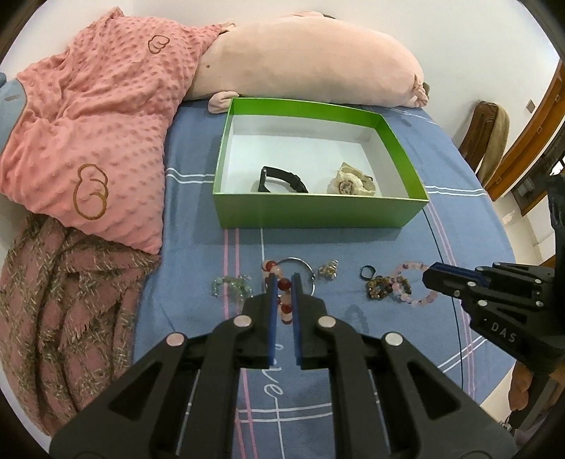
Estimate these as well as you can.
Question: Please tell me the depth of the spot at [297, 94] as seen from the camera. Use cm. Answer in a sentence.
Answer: It's roughly 40.8 cm from the lens.

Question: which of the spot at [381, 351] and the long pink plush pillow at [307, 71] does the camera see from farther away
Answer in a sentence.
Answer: It would be the long pink plush pillow at [307, 71].

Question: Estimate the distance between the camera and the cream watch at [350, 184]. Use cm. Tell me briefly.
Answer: 28.7 cm, roughly.

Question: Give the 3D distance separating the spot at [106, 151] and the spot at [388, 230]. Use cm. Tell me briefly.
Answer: 39.1 cm or so.

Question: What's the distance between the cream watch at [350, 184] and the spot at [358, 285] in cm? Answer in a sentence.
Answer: I'd say 13.6 cm.

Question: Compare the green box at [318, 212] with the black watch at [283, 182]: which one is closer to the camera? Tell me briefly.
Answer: the green box

